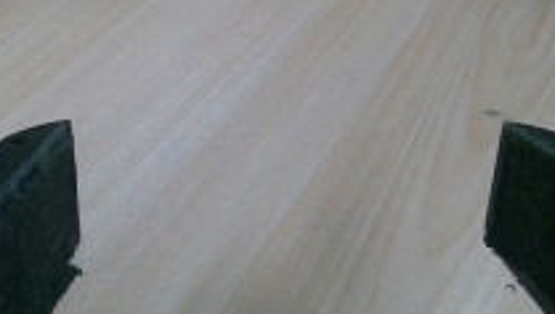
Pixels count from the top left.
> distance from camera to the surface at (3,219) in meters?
0.067
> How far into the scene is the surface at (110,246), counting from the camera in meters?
0.147
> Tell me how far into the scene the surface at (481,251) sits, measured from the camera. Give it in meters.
0.168
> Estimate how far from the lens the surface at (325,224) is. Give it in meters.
0.163
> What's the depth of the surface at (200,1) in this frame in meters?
0.198
